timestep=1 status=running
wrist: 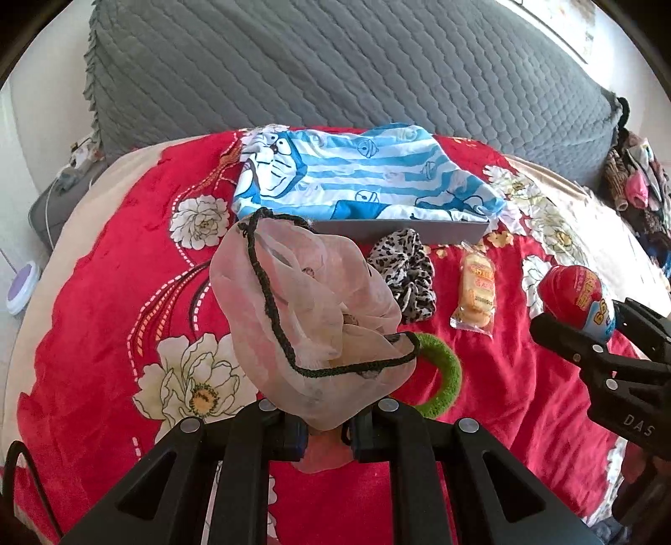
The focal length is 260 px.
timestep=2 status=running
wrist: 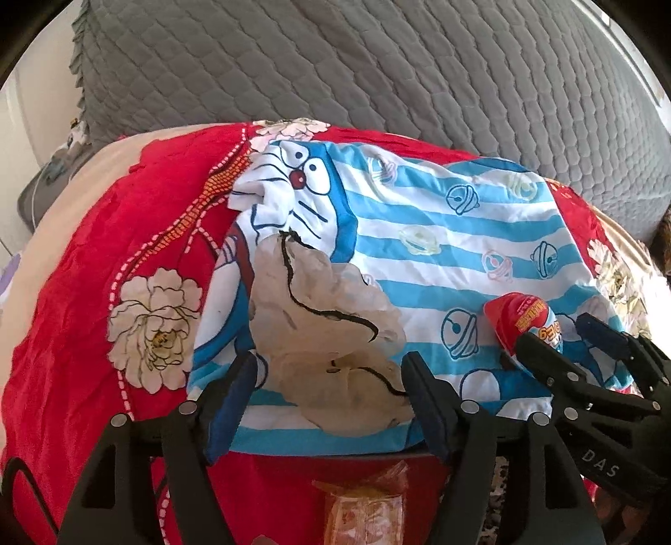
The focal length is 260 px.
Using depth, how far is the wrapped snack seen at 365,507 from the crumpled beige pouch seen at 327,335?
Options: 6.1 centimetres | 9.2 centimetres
9.2 centimetres
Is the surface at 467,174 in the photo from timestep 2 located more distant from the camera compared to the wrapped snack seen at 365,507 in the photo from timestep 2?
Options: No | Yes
Yes
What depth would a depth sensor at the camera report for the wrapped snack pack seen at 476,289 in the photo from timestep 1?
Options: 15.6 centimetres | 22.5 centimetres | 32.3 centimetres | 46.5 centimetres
22.5 centimetres
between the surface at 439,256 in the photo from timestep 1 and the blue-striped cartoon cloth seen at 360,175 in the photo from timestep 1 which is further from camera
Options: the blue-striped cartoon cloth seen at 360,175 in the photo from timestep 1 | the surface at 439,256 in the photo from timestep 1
the blue-striped cartoon cloth seen at 360,175 in the photo from timestep 1
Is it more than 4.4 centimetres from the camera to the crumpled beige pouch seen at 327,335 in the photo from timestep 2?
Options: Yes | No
Yes
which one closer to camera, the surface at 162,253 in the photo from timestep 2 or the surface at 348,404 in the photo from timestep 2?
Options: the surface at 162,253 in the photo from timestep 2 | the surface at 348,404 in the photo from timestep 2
the surface at 348,404 in the photo from timestep 2
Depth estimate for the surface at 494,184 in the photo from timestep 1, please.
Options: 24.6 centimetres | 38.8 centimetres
38.8 centimetres
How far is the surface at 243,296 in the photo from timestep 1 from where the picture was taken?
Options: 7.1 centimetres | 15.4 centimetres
7.1 centimetres
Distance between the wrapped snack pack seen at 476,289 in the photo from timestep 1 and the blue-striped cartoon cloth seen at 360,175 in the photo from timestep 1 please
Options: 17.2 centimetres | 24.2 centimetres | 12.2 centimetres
24.2 centimetres
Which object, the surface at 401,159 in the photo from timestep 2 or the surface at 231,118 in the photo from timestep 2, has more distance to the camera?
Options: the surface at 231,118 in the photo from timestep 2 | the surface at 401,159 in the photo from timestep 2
the surface at 231,118 in the photo from timestep 2
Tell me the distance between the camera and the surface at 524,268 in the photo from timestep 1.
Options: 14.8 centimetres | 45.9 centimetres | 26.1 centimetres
26.1 centimetres
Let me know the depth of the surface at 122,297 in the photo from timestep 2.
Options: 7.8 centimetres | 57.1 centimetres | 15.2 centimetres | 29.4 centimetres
15.2 centimetres
